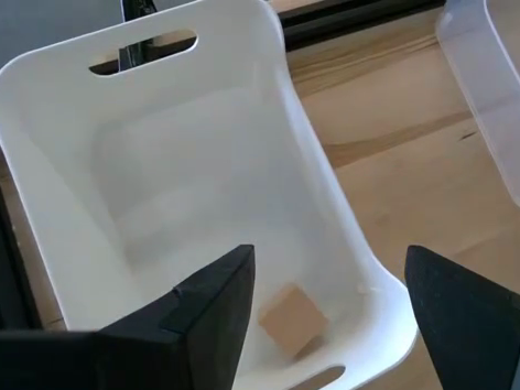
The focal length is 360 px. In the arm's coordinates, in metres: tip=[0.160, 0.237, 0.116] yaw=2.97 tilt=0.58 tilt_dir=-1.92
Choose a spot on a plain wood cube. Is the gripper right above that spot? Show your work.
Plain wood cube: pixel (293, 321)
Where the gripper would land: (298, 273)
Error right in the image ≈ -0.003 m
Error up in the image ≈ -0.029 m
Image right, in the arm's axes = (cos(yaw), sin(yaw)) = (cos(2.97), sin(2.97)) = (-0.985, 0.171)
Image up, in the arm's axes = (-sin(yaw), cos(yaw)) = (-0.171, -0.985)
Move = error right × image right + error up × image up = -0.003 × (-0.985, 0.171) + (-0.029) × (-0.171, -0.985) = (0.008, 0.028) m
New position = tip + move = (0.160, 0.237) + (0.008, 0.028) = (0.168, 0.265) m
Length of the move = √(0.008² + 0.028²) = 0.029 m
Lined up (within 0.02 m)? 0.029 ≥ 0.02, so no
